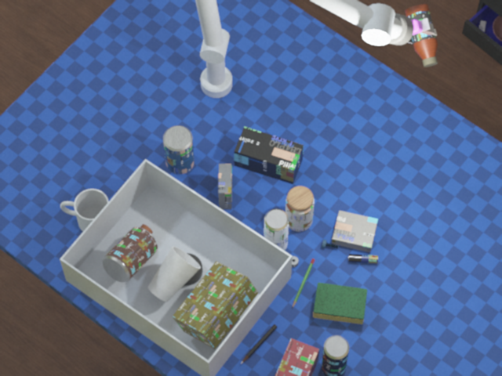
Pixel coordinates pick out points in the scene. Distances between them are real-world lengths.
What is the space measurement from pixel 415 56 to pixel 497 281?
1.238 metres

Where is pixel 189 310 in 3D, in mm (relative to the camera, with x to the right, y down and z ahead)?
(-131, 262, 3107)

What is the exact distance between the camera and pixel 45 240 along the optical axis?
328.2 centimetres

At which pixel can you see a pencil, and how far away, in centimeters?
(303, 281), 322.9 centimeters

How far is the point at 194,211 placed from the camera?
3286 millimetres

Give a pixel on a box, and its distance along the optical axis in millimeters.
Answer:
(225, 186), 3243 millimeters

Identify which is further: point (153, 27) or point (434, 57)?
point (153, 27)

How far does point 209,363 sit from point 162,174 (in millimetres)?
457

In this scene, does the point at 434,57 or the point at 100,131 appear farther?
the point at 100,131

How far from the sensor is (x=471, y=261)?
10.687 feet

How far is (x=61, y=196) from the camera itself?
3.331 m

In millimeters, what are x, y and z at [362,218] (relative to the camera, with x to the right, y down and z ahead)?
(251, 68, 3275)

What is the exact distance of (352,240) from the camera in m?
3.250

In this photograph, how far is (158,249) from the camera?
3.269m

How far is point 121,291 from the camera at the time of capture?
3225 millimetres

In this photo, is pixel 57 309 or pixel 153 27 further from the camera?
pixel 57 309

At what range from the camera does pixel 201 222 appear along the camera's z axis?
3298mm

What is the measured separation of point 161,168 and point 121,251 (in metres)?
0.310

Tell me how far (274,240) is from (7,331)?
1065 mm
